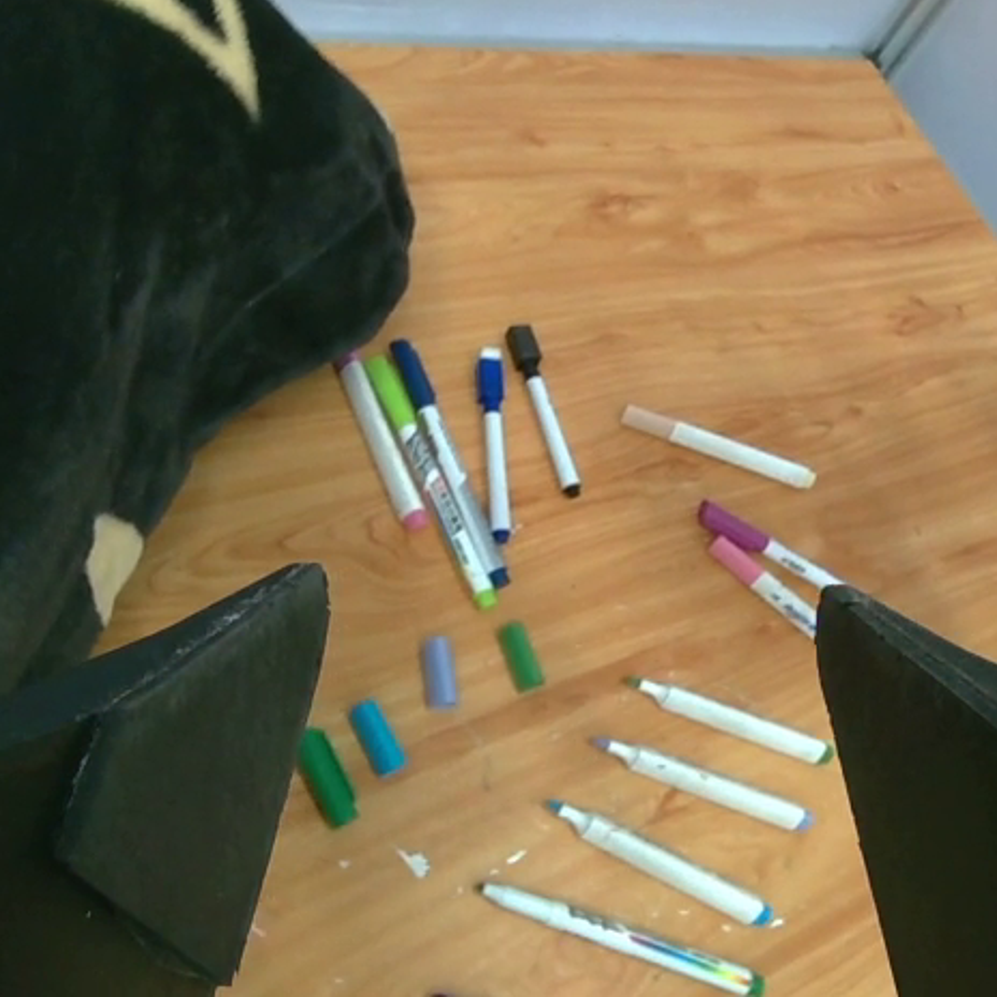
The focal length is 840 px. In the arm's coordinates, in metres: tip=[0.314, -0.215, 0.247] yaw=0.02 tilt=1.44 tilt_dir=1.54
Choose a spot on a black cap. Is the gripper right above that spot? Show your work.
Black cap: pixel (523, 349)
Where the gripper would land: (378, 821)
Gap right in the image ≈ 0.041 m
Gap up in the image ≈ 0.245 m
Image right, in the arm's axes = (cos(yaw), sin(yaw)) = (cos(0.02), sin(0.02)) = (1.000, 0.020)
Image up, in the arm's axes = (-sin(yaw), cos(yaw)) = (-0.020, 1.000)
Move = gap right × image right + gap up × image up = 0.041 × (1.000, 0.020) + 0.245 × (-0.020, 1.000) = (0.036, 0.246) m
Target = tip + move = (0.314, -0.215) + (0.036, 0.246) = (0.350, 0.031) m
Distance to move = √(0.036² + 0.246²) = 0.249 m
Lined up (within 0.02 m)? 0.249 ≥ 0.02, so no
